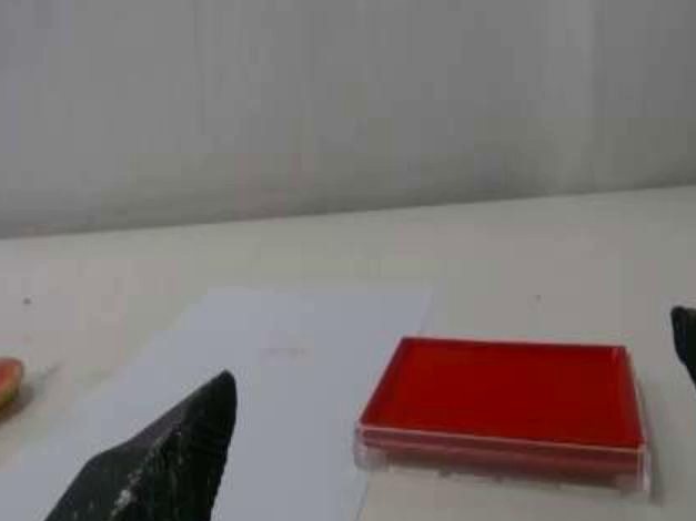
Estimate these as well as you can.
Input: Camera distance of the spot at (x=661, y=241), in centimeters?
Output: ~47.8 centimeters
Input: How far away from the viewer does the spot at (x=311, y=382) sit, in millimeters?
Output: ~364 millimeters
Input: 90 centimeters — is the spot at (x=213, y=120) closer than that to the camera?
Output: Yep
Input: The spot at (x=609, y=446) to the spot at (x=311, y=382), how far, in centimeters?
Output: ~19.0 centimeters
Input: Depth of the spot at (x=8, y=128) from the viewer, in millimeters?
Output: ~772 millimeters
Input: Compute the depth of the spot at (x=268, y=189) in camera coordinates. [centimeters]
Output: ~71.5 centimeters
